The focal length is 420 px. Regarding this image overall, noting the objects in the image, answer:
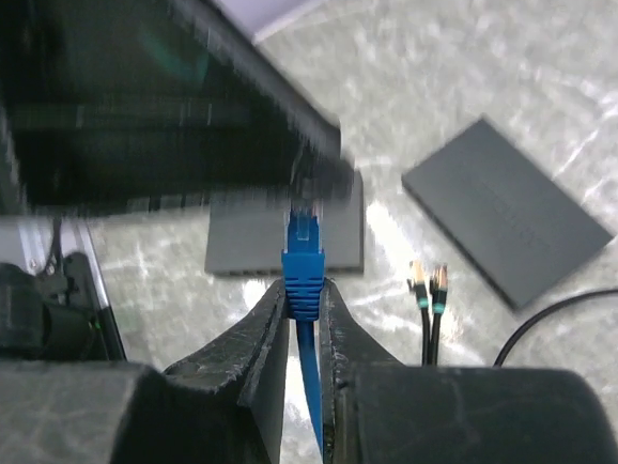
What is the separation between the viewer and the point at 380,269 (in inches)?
15.96

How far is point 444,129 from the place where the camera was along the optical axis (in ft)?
1.43

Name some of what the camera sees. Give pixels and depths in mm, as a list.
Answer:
- blue plug (303,264): 130 mm
- dark switch (249,242): 425 mm

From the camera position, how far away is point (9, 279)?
0.36m

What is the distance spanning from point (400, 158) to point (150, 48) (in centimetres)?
36.7

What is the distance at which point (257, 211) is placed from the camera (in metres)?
0.43

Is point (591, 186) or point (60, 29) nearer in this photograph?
point (60, 29)

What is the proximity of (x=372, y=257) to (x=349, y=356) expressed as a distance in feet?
1.10

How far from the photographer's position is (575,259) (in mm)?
338

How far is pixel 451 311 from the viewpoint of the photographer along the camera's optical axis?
0.38m

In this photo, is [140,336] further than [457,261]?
Yes

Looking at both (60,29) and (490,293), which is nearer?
(60,29)

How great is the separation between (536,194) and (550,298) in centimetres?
9.2

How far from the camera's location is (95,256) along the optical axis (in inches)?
19.73

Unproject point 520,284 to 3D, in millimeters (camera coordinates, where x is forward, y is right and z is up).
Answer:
(344, 176, -44)

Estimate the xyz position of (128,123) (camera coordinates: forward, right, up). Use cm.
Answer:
(10.3, -4.4, 2.6)

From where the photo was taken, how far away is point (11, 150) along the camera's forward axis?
9.2 centimetres
